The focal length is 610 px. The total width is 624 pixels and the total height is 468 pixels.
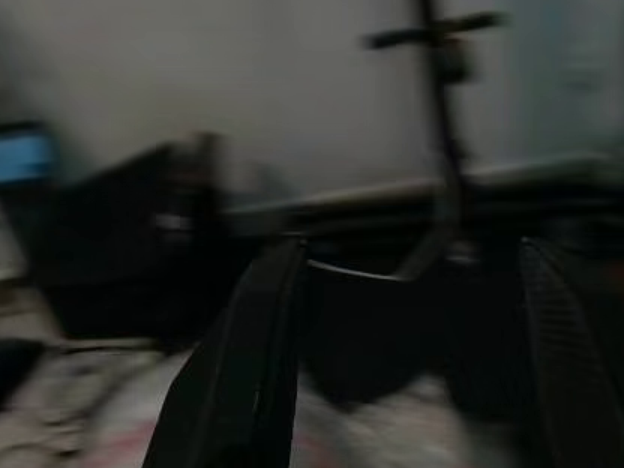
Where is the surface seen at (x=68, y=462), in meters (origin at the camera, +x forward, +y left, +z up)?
(1.106, 0.415, -0.388)

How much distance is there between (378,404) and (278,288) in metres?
0.913

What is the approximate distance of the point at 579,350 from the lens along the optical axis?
0.081 meters

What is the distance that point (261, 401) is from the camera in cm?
7.3

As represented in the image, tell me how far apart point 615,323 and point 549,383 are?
16 millimetres

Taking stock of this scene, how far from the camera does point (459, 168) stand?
1.146 meters

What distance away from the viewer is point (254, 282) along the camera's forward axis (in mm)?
94

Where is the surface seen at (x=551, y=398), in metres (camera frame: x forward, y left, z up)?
(0.091, -0.036, -0.024)

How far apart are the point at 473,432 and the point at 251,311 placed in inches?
35.31

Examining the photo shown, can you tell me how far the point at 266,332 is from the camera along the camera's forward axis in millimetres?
82

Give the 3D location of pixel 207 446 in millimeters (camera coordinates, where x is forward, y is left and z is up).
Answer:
(69, 11, -23)

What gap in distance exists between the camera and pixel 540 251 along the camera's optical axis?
0.109 meters

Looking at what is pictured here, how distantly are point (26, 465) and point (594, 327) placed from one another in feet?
4.071

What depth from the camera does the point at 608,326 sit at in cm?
8.0

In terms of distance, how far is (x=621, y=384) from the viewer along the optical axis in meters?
0.072

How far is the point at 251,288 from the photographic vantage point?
0.092m
